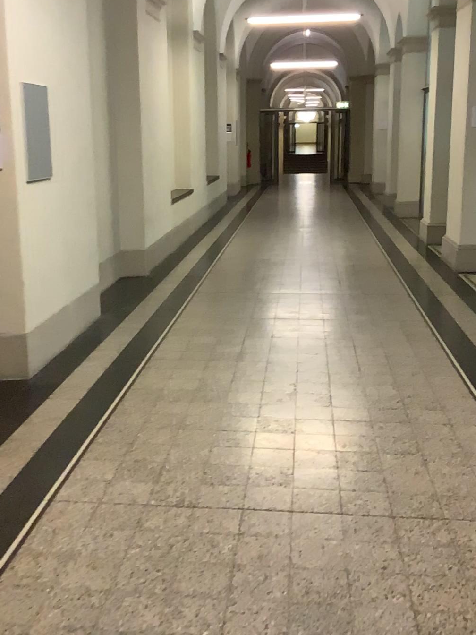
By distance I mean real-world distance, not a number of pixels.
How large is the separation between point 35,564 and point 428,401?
2422 mm

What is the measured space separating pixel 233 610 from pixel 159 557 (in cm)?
41

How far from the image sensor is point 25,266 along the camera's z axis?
15.6ft

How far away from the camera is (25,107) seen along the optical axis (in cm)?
465

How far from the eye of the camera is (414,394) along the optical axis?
444 centimetres

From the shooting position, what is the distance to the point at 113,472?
3.47 m

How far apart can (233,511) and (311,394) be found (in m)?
1.42

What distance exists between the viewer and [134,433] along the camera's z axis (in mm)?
3892

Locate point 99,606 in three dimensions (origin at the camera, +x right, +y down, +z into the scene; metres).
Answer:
(-0.45, 0.94, 2.53)

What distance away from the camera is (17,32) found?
4509 millimetres

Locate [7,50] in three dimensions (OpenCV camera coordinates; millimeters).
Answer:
(-1349, -1558, 4309)

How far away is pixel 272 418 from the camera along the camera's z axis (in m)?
4.07

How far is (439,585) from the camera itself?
8.64ft

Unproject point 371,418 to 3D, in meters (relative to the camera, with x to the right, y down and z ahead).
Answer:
(0.71, 0.54, 4.08)

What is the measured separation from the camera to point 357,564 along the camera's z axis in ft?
9.04

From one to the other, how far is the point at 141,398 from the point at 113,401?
16 centimetres
